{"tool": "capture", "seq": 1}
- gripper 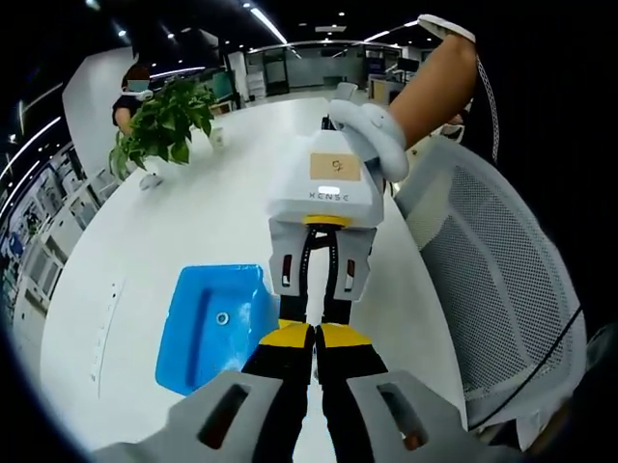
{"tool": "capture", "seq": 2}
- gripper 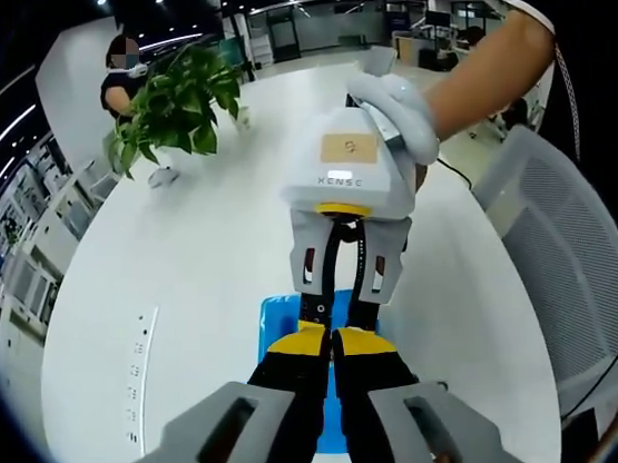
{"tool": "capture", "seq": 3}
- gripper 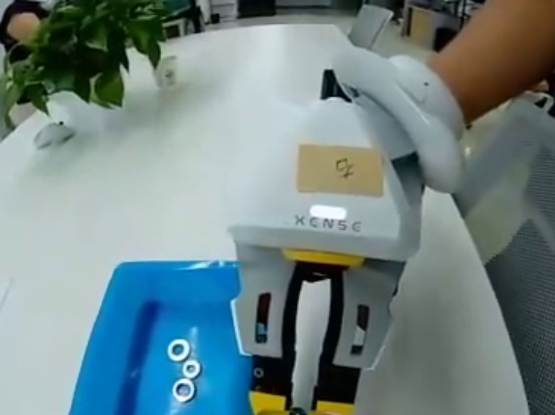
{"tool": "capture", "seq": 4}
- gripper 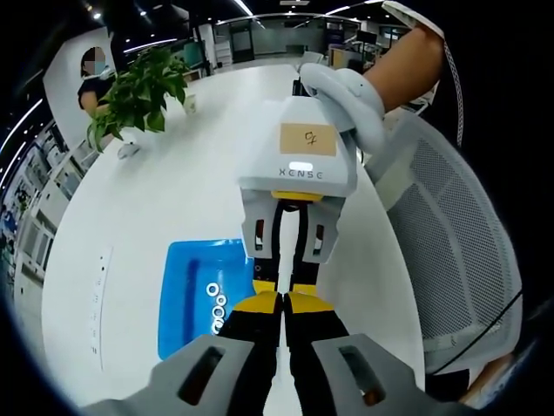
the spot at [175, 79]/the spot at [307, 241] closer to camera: the spot at [307, 241]
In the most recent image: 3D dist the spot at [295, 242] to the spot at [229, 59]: 278.2 inches
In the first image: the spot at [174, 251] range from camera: 13.2 inches
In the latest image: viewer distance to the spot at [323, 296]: 8.7 inches
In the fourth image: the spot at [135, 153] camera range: 20.7 inches
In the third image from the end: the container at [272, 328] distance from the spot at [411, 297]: 6.8 inches
